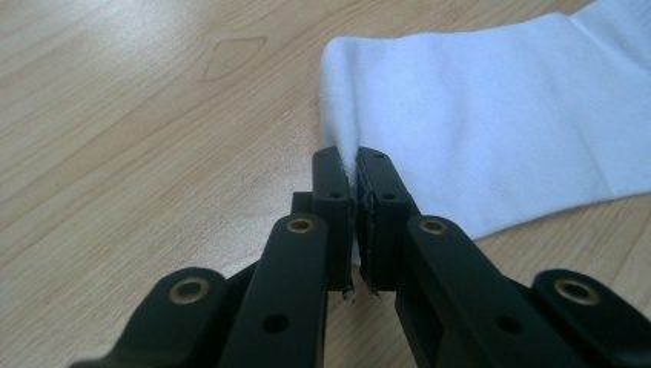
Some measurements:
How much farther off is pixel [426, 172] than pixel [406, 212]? 2.4cm
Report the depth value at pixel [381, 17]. 14.3cm
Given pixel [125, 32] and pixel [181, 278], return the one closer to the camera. Pixel [181, 278]
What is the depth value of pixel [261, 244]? 10.7cm
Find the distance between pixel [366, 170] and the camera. 9.1cm
